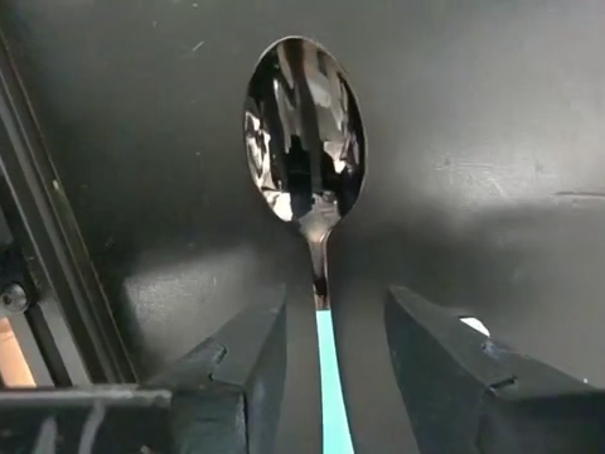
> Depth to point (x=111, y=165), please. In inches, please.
5.0 in
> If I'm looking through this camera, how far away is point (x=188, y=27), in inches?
4.7 in
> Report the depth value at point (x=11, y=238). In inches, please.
4.6 in
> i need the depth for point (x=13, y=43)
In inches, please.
4.9 in
